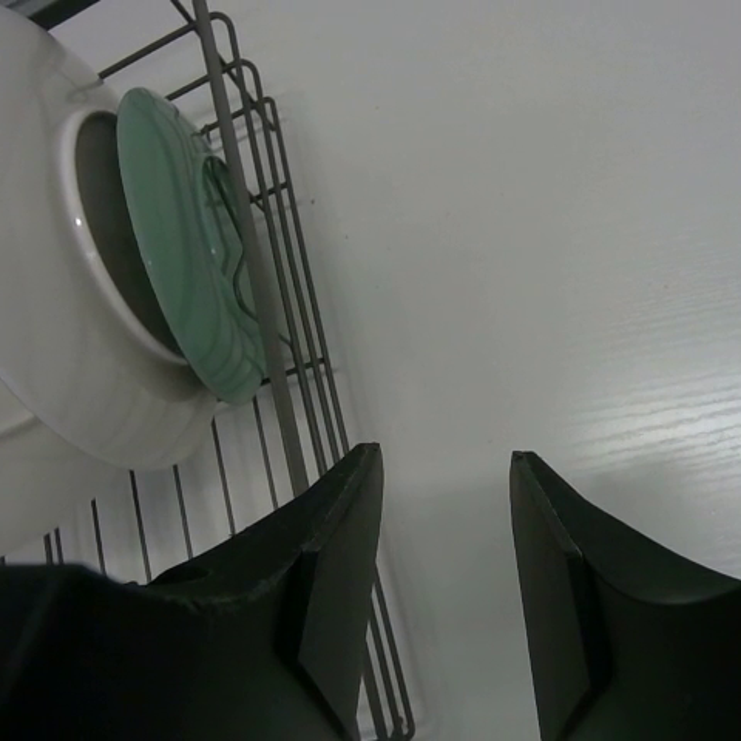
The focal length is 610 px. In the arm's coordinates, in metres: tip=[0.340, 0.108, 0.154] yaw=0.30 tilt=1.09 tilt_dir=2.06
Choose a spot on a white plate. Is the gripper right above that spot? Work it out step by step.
White plate: pixel (28, 289)
Spot straight below the gripper: (558, 483)
Gap right in the image: about -0.145 m
Gap up in the image: about 0.063 m
Image right, in the arm's axes = (cos(yaw), sin(yaw)) = (cos(0.30), sin(0.30)) = (0.955, 0.296)
Image up, in the arm's axes = (-sin(yaw), cos(yaw)) = (-0.296, 0.955)
Move = gap right * image right + gap up * image up = -0.145 * (0.955, 0.296) + 0.063 * (-0.296, 0.955) = (-0.157, 0.017) m
Goal = tip + move = (0.340, 0.108) + (-0.157, 0.017) = (0.183, 0.125) m
Distance to move = sqrt((-0.157)^2 + 0.017^2) = 0.158 m
Lined up (within 0.02 m)? 0.158 >= 0.02, so no
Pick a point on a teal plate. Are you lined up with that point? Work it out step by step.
Teal plate: pixel (179, 186)
Spot straight below the gripper: (558, 483)
Gap right in the image: about -0.128 m
Gap up in the image: about 0.120 m
Image right, in the arm's axes = (cos(yaw), sin(yaw)) = (cos(0.30), sin(0.30)) = (0.955, 0.296)
Image up, in the arm's axes = (-sin(yaw), cos(yaw)) = (-0.296, 0.955)
Move = gap right * image right + gap up * image up = -0.128 * (0.955, 0.296) + 0.120 * (-0.296, 0.955) = (-0.158, 0.077) m
Goal = tip + move = (0.340, 0.108) + (-0.158, 0.077) = (0.182, 0.185) m
Distance to move = sqrt((-0.158)^2 + 0.077^2) = 0.176 m
Lined up (within 0.02 m)? 0.176 >= 0.02, so no
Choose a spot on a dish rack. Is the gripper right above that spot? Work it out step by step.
Dish rack: pixel (298, 389)
Spot straight below the gripper: (558, 483)
Gap right in the image: about -0.147 m
Gap up in the image: about 0.057 m
Image right, in the arm's axes = (cos(yaw), sin(yaw)) = (cos(0.30), sin(0.30)) = (0.955, 0.296)
Image up, in the arm's axes = (-sin(yaw), cos(yaw)) = (-0.296, 0.955)
Move = gap right * image right + gap up * image up = -0.147 * (0.955, 0.296) + 0.057 * (-0.296, 0.955) = (-0.157, 0.011) m
Goal = tip + move = (0.340, 0.108) + (-0.157, 0.011) = (0.183, 0.119) m
Distance to move = sqrt((-0.157)^2 + 0.011^2) = 0.157 m
Lined up (within 0.02 m)? 0.157 >= 0.02, so no
